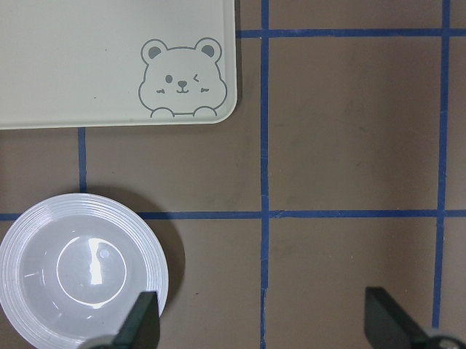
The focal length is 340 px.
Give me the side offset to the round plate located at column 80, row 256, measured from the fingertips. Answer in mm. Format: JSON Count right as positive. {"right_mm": -221}
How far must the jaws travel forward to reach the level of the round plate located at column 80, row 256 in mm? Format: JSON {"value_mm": 288}
